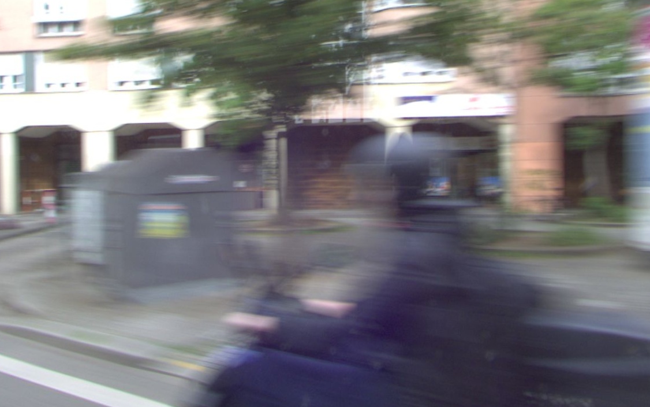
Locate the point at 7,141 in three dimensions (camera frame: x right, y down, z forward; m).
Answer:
(-12.68, -2.34, 21.53)

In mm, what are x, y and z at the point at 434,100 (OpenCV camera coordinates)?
(3892, -3594, 20829)

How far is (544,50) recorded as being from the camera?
37.9 feet

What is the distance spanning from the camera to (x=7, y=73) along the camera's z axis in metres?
21.6

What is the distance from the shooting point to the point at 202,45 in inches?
250

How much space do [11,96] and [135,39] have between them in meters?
18.5

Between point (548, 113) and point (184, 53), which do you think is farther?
point (548, 113)

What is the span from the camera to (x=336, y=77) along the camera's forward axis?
732 cm

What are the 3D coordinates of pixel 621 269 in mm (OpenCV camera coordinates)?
(4568, 972, 9277)

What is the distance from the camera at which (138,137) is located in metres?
23.8

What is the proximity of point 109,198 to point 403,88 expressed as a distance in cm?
1568

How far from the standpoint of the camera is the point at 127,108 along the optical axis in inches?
838

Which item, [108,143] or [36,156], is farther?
[36,156]

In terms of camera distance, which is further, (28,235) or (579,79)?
(579,79)

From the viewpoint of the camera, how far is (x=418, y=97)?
68.4ft

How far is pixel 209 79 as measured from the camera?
6854 mm

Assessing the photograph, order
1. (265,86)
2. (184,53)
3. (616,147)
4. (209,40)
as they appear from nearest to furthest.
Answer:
(209,40)
(184,53)
(265,86)
(616,147)

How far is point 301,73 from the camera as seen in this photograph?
8503 millimetres

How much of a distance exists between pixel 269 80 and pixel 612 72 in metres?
12.8

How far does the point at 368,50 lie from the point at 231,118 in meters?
8.01

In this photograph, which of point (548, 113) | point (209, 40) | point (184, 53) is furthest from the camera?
point (548, 113)

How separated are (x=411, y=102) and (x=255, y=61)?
13.5m

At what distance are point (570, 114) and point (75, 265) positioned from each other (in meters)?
17.7
